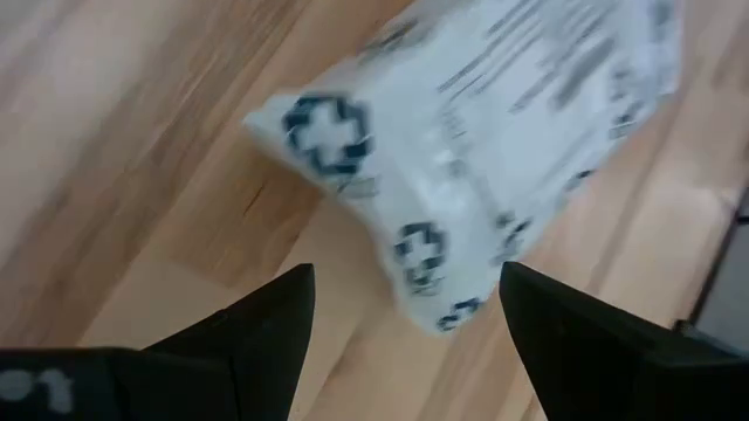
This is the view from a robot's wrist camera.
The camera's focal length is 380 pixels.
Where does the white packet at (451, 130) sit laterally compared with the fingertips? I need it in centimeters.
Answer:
right 1.2
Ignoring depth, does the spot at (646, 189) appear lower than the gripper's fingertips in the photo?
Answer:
no
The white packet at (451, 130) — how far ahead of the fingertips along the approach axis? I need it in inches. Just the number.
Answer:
0.7
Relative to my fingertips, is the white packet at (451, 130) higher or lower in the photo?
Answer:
higher
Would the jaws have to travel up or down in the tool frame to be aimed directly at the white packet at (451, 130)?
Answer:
up
